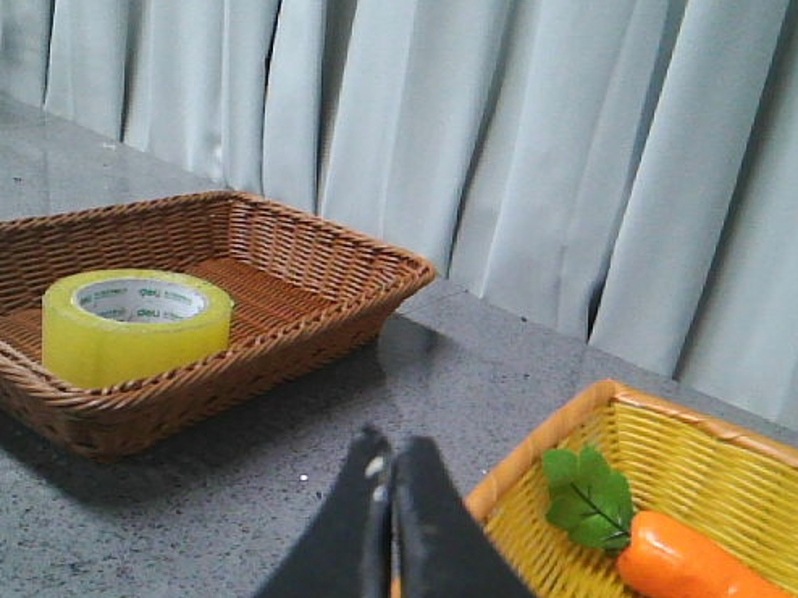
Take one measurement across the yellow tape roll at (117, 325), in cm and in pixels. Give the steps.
True size ≈ 10.3 cm
Edge pixels: (42, 328), (228, 328)
Apparent size = 228 − 42 = 186 px
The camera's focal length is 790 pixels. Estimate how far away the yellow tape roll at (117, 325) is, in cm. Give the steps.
Depth = focal length × true size ÷ apparent size = 790 × 10.3 ÷ 186 = 43.7 cm
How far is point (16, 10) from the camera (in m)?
1.14
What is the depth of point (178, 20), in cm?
94.3
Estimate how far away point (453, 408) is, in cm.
56.3
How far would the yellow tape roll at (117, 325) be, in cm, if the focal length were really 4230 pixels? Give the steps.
Depth = focal length × true size ÷ apparent size = 4230 × 10.3 ÷ 186 = 234.2 cm
